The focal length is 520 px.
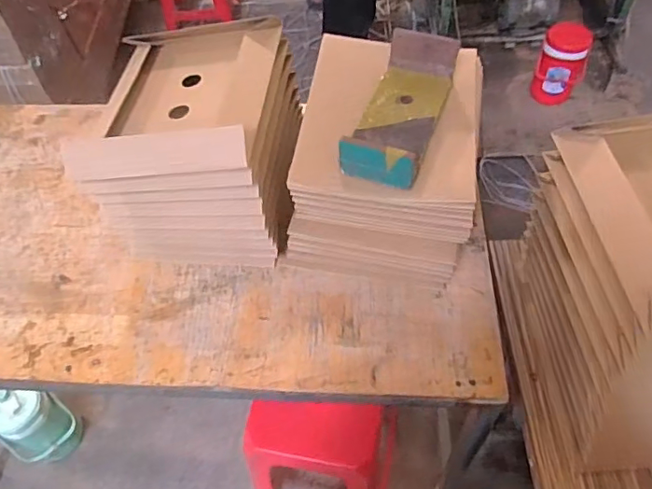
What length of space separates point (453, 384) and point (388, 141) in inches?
13.33

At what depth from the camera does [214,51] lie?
775mm

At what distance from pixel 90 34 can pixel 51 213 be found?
1.487 metres

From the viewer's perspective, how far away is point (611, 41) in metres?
1.982

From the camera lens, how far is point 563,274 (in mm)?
678

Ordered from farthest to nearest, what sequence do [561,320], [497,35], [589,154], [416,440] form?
1. [497,35]
2. [416,440]
3. [561,320]
4. [589,154]

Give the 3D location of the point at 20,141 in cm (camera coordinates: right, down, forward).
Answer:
(-61.8, -20.9, 106.2)

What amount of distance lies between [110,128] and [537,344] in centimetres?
66.6

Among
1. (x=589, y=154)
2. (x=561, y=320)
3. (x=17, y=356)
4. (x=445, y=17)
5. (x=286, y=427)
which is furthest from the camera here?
(x=445, y=17)

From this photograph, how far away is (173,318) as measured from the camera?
798 millimetres

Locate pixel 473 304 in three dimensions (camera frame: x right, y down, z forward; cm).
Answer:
(21.9, 8.9, 77.8)

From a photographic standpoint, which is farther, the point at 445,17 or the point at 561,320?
the point at 445,17

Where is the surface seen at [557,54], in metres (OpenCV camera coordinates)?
(0.822, -0.674, 1.866)

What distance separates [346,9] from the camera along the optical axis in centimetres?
181.2

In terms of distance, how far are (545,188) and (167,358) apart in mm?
578

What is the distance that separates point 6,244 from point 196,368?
0.450 m

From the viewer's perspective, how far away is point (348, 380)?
724 millimetres

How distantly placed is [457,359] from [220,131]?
43.9 cm

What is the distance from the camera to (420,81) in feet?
2.463

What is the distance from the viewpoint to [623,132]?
0.686m

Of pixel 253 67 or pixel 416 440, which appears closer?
pixel 253 67

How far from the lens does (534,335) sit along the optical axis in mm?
762

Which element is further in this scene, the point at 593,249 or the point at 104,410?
the point at 104,410
